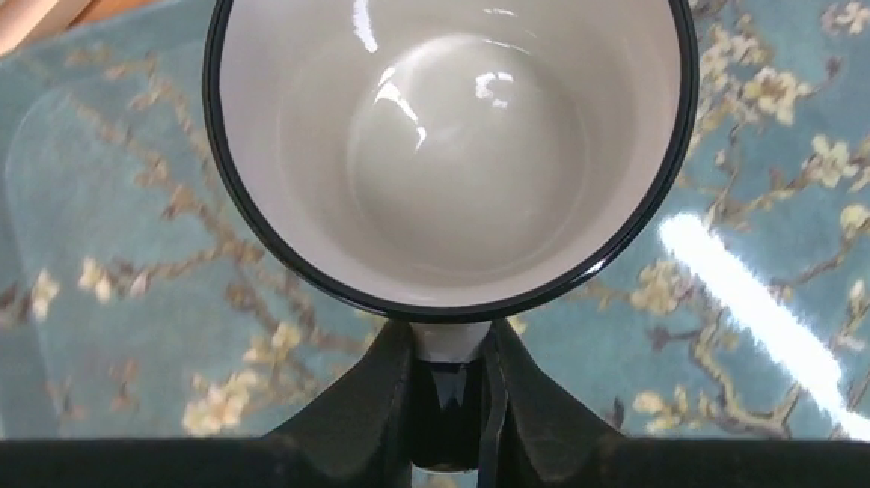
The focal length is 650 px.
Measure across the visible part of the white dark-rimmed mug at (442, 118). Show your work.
Physical span ≈ 8.4 cm
Endpoints: (205, 118), (692, 118)
Span in pixels = 692 - 205 = 487 px
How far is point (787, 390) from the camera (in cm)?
19.9
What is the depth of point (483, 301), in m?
0.110
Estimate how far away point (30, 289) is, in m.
0.236
